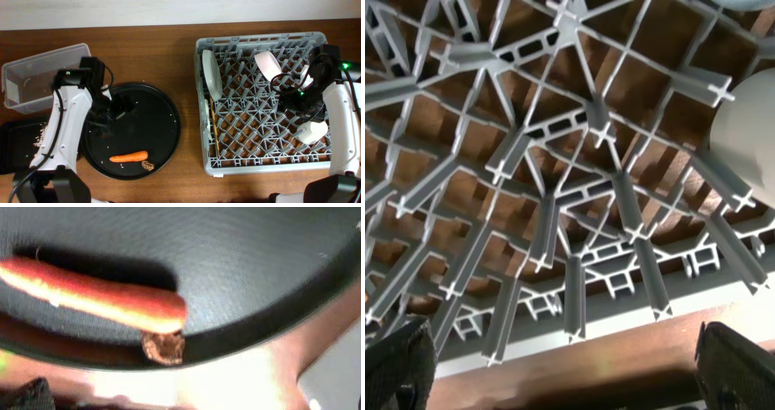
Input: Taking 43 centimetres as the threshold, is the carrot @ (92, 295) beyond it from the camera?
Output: nope
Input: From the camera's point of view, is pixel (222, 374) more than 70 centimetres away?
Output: nope
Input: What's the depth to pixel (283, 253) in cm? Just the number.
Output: 24.5
